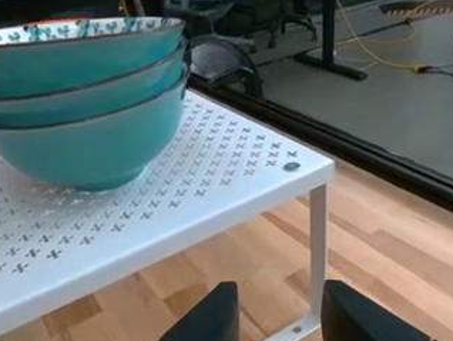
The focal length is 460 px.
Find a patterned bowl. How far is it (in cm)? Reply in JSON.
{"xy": [87, 154], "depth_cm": 22.2}
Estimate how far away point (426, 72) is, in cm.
317.2
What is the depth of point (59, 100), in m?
0.198
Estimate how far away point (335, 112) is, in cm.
276.4
